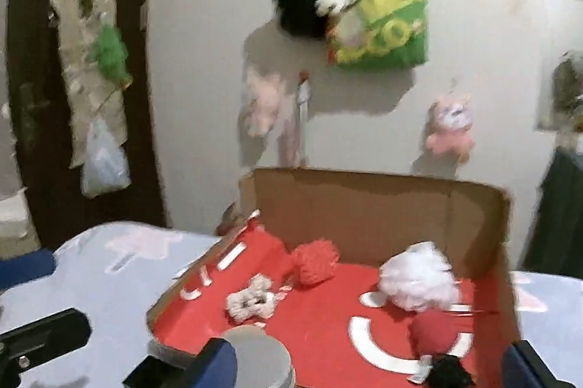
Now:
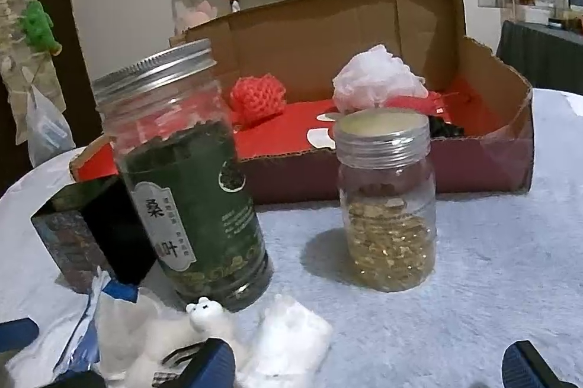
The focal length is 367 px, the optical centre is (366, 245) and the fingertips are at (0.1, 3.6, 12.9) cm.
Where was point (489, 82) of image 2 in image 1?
[505, 316]
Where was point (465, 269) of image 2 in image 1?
out of view
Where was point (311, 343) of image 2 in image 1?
out of view
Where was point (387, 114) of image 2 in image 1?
out of view
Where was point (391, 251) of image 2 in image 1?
out of view
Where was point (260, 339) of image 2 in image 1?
out of view
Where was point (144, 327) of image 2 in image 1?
out of view
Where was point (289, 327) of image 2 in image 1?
out of view
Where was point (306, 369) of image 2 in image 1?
out of view
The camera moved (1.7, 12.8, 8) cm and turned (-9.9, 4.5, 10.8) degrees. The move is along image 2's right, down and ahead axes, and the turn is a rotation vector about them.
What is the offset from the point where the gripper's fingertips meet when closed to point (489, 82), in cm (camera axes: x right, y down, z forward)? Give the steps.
Match in image 1: (505, 316)
Lens distortion: too large to triangulate
Estimated depth ~ 27.1 cm
Right of the camera ~ 10.2 cm
Down from the camera ~ -13.5 cm
From the fingertips = (right, down, depth) - fingertips = (10.2, -13.5, 27.1) - (0.1, 3.6, 12.9) = (10.1, -17.1, 14.2) cm
Between the fingers? no
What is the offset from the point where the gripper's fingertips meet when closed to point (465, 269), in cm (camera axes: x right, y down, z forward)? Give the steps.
Match in image 1: out of view, so can't triangulate
Estimated depth ~ 17.9 cm
Right of the camera ~ 5.0 cm
Down from the camera ~ 1.2 cm
From the fingertips = (right, down, depth) - fingertips = (5.0, 1.2, 17.9) - (0.1, 3.6, 12.9) = (4.9, -2.4, 5.0) cm
Between the fingers? no
